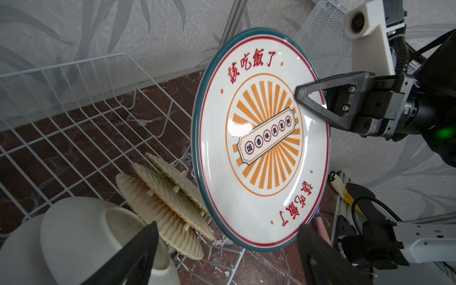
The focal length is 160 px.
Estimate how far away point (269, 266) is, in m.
0.371
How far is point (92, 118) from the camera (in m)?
0.380
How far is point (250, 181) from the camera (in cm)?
15.7
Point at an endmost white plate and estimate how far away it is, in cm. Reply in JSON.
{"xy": [260, 140], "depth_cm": 16.7}
